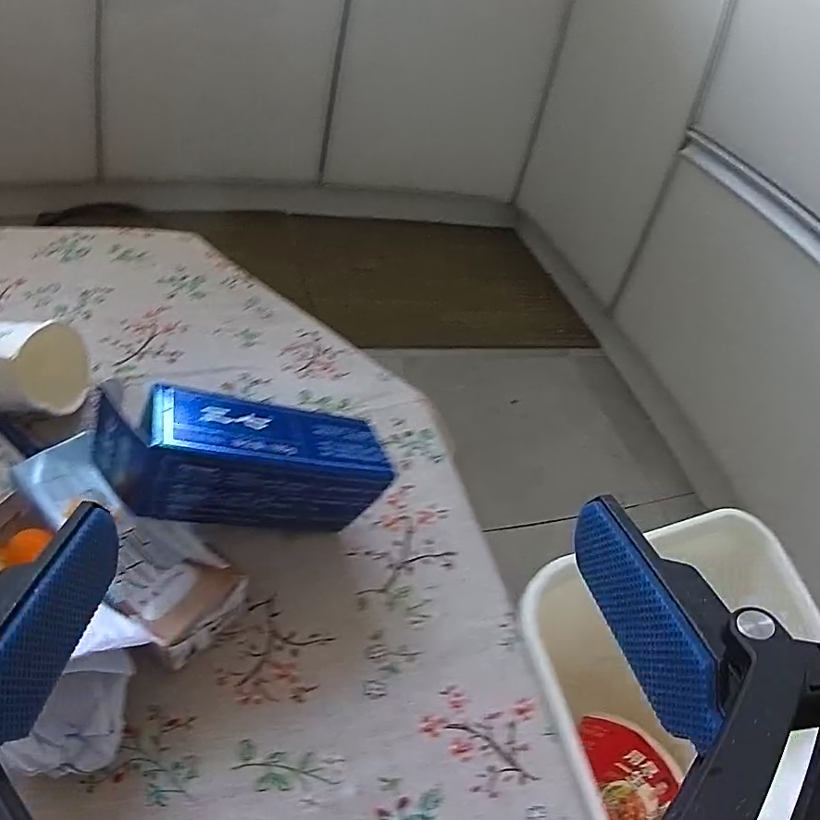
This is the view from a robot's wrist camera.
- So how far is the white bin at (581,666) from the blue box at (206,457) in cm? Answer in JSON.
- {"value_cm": 32.9}
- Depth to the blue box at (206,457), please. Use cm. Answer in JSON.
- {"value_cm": 22.0}
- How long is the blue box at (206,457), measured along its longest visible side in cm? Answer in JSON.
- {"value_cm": 13.6}
